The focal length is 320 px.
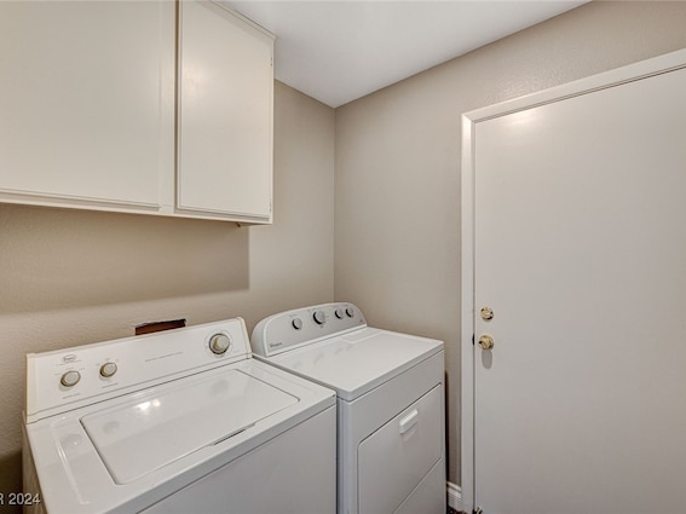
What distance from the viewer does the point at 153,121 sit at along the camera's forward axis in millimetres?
1189

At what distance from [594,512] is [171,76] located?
2418 millimetres

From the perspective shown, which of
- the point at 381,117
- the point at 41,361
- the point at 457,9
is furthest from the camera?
the point at 381,117

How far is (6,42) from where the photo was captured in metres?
0.92

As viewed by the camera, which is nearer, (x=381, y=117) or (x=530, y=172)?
(x=530, y=172)

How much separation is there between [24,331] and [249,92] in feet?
4.12

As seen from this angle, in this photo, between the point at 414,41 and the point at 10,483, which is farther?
the point at 414,41

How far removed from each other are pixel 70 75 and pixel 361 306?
1729 mm

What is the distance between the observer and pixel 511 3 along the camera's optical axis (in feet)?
4.28

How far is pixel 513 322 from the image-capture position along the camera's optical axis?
1.49 m

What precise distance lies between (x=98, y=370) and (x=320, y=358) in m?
0.80

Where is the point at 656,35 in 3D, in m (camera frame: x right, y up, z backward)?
(1.18, 0.83, -1.15)

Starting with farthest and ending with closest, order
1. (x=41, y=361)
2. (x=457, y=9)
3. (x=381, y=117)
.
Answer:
(x=381, y=117) → (x=457, y=9) → (x=41, y=361)

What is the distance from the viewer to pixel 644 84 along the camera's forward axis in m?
1.16

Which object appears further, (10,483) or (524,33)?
(524,33)

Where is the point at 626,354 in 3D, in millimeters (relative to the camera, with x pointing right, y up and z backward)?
(1119, -387, -1209)

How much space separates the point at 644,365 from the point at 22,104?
7.31ft

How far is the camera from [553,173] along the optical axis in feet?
4.47

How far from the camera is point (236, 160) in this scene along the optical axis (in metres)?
1.43

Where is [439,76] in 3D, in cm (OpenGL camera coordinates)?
(54, 100, -175)

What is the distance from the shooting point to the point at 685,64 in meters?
1.08

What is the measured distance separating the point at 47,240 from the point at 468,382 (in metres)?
1.92

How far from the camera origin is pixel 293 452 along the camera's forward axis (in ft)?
3.16
